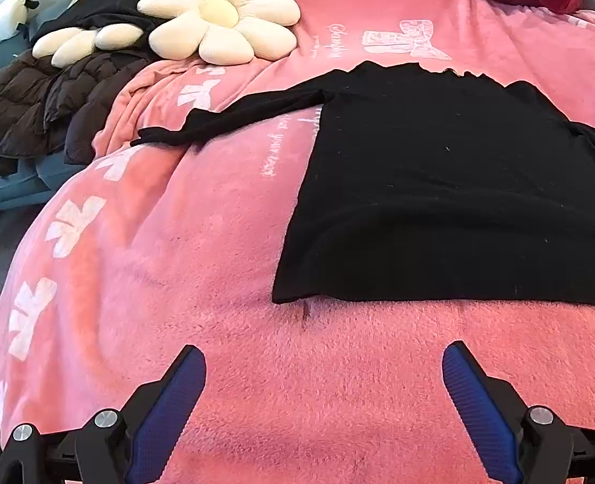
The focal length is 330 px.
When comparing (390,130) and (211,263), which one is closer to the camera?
(211,263)

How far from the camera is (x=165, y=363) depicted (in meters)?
0.22

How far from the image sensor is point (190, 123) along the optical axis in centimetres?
50.5

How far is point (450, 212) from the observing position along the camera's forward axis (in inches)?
9.08

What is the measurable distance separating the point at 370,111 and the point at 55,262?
44.2 cm

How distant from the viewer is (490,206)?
231 millimetres

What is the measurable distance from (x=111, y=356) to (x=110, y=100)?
65.2cm

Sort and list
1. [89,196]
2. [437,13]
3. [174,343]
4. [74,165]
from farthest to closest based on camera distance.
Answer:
1. [437,13]
2. [74,165]
3. [89,196]
4. [174,343]

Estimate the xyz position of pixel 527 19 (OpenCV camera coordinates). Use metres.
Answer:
(0.672, -0.699, 0.662)

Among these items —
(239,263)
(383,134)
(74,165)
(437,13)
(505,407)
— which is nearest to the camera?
(505,407)

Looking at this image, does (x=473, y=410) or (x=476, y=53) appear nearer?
(x=473, y=410)

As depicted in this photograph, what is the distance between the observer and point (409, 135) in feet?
1.08

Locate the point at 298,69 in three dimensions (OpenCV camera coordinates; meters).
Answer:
(-0.006, -0.384, 0.674)

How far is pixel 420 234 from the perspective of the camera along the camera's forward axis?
0.22 meters

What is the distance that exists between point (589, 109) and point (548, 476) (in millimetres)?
758

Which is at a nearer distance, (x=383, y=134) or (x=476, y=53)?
(x=383, y=134)

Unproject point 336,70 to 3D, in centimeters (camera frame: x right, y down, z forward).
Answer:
(6.3, -30.2, 53.0)

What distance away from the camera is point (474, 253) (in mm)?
213

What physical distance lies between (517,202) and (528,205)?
1.1 centimetres

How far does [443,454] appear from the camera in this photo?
5.63 inches

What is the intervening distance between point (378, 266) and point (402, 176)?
103 mm

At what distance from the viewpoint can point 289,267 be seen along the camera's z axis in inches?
9.00

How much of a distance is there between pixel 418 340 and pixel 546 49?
0.87 meters
